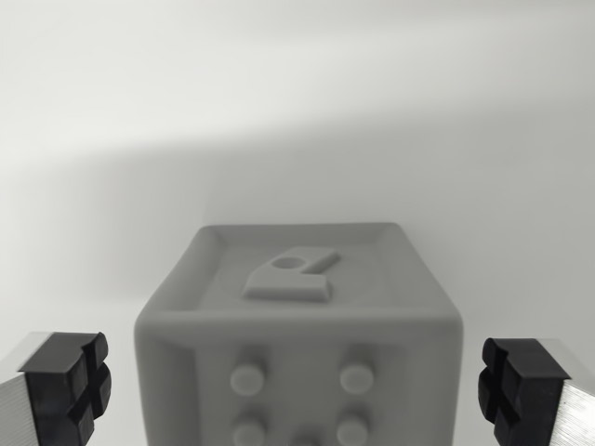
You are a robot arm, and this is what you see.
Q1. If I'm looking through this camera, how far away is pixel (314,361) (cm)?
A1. 8.4

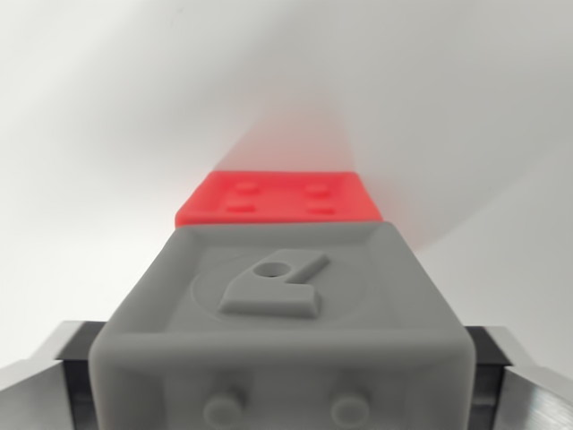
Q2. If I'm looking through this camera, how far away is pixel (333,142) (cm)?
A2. 16.4

